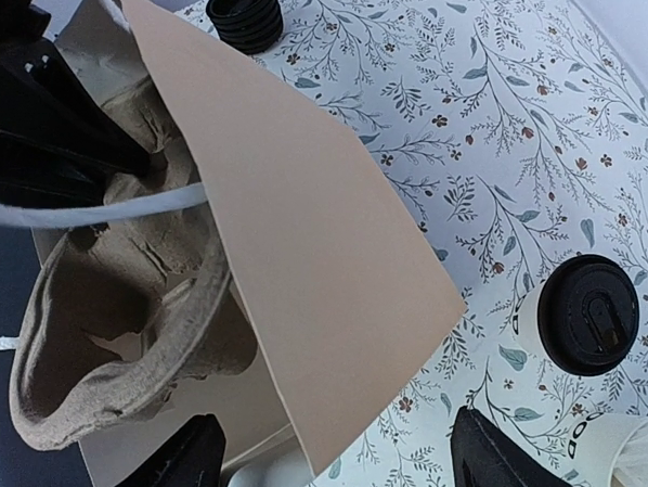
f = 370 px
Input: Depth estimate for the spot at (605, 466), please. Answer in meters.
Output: Roughly 0.189 m.
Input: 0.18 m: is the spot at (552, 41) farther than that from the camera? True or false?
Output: True.
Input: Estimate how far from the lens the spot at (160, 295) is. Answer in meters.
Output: Roughly 0.144 m.
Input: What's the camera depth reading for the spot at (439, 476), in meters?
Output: Roughly 0.296 m.
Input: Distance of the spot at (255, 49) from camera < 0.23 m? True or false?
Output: False.
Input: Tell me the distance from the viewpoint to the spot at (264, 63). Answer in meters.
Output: Roughly 0.447 m.
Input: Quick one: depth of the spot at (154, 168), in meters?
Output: Roughly 0.134 m.
